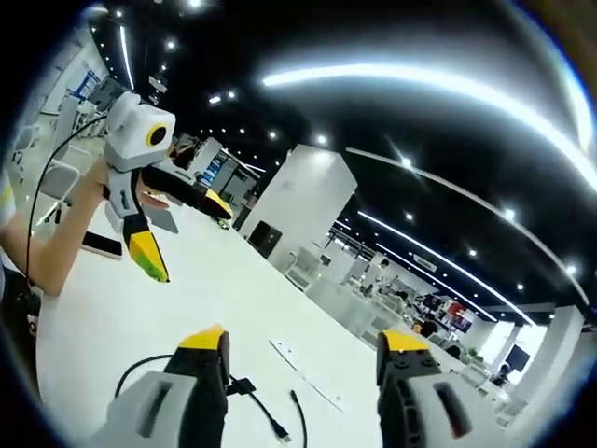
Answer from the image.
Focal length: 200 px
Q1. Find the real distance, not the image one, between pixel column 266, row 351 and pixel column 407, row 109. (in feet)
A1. roughly 9 ft

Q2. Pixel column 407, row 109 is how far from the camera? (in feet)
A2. roughly 6 ft

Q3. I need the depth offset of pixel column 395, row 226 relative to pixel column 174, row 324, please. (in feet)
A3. roughly 15 ft

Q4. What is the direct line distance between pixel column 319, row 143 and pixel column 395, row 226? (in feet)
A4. roughly 10 ft

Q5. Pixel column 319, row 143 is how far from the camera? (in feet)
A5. roughly 11 ft

